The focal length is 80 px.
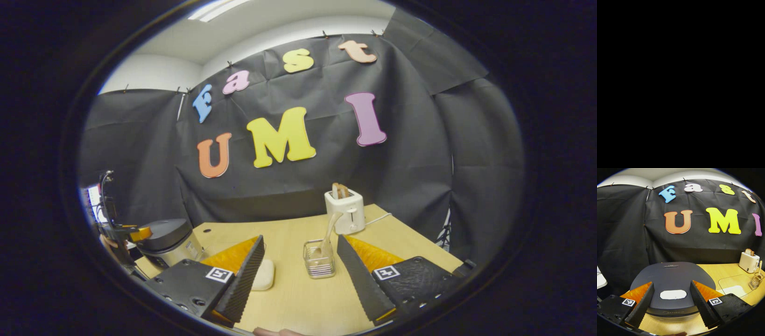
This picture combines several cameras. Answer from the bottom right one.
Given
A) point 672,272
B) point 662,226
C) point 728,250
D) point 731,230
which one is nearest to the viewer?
point 672,272

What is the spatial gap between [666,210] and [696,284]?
2.864 feet

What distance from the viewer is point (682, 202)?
645mm

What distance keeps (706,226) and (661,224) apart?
47.0cm

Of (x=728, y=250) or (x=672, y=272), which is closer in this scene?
(x=672, y=272)

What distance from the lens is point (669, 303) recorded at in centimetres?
9.6

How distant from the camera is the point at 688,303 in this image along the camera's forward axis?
98mm

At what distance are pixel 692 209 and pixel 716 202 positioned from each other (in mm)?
274

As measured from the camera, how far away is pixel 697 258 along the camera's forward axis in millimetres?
732

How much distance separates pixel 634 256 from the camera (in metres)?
0.74

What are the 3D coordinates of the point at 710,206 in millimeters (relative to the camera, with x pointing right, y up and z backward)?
(303, 497, -551)

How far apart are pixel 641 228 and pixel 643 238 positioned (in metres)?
0.15

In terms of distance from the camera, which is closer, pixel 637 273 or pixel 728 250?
pixel 728 250

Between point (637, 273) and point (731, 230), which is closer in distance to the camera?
point (731, 230)

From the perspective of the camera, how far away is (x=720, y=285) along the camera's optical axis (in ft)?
1.13

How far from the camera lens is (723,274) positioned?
472 millimetres

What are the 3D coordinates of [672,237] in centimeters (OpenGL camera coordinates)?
(-8.2, 16.8, -73.1)

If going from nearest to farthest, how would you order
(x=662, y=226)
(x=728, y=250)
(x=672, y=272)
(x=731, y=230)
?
(x=672, y=272), (x=731, y=230), (x=728, y=250), (x=662, y=226)

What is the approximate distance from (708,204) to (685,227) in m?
0.39

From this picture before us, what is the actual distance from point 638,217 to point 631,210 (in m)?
0.15

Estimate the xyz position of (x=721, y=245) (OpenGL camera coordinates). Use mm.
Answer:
(385, 70, -620)

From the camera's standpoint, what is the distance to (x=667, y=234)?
0.74 m

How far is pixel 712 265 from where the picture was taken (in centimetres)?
66.3
